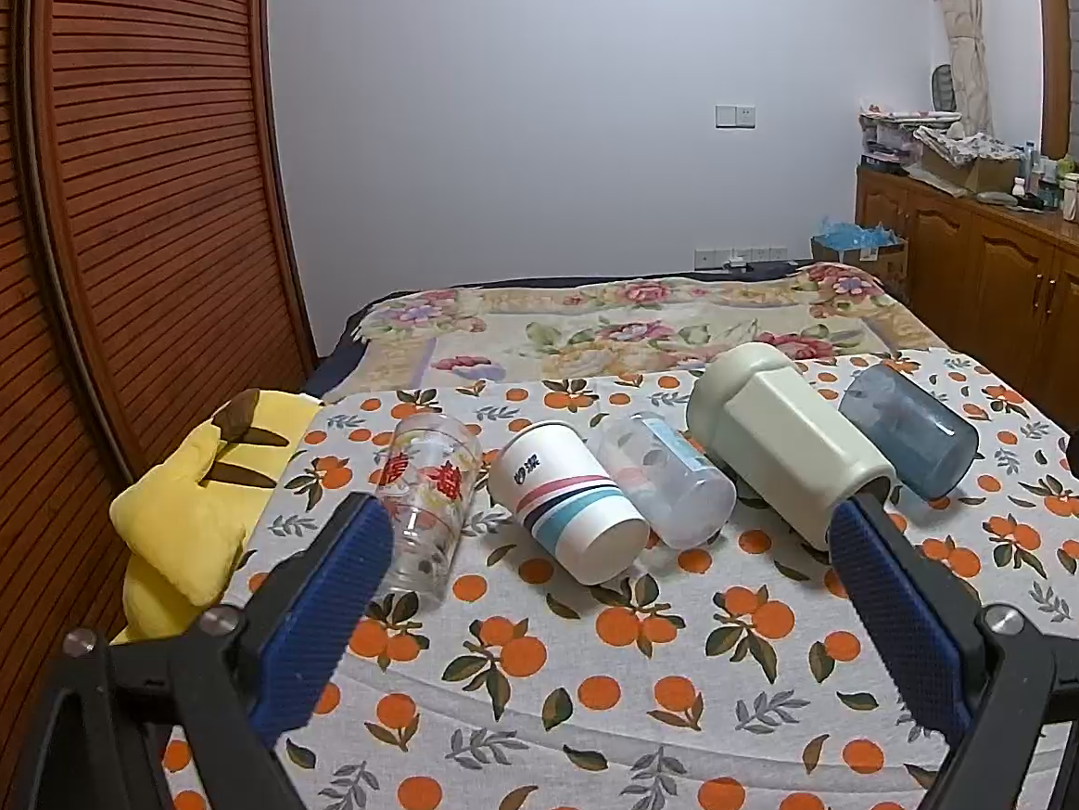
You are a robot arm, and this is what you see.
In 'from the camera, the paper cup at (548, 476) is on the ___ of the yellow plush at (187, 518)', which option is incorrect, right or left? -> left
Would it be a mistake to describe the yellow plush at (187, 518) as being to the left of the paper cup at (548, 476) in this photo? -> no
